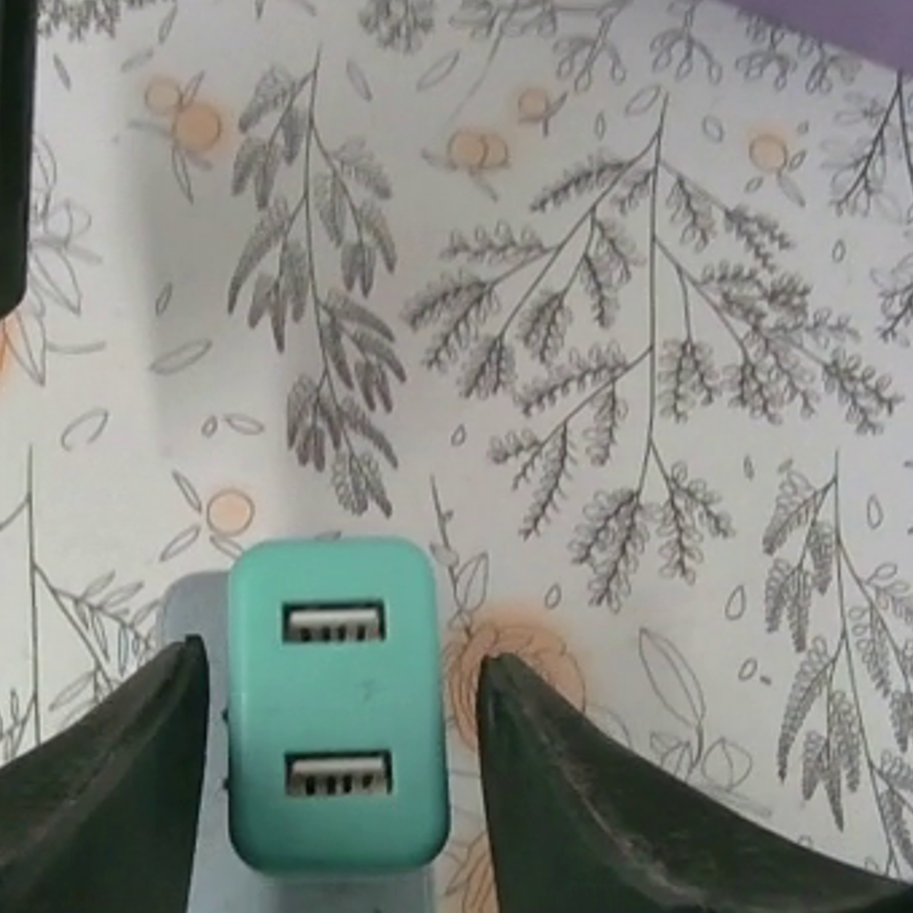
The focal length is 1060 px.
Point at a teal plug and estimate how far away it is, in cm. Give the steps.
Position in the image: (337, 745)
Opposite edges: (332, 540), (340, 875)
Apparent size = √((340 − 332)² + (875 − 540)²) = 335 px
Real size ≈ 4.0 cm
Depth = focal length × real size / apparent size = 1060 × 4.0 / 335 = 12.7 cm
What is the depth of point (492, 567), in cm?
20.9
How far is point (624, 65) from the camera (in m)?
0.246
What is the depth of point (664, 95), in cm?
24.4
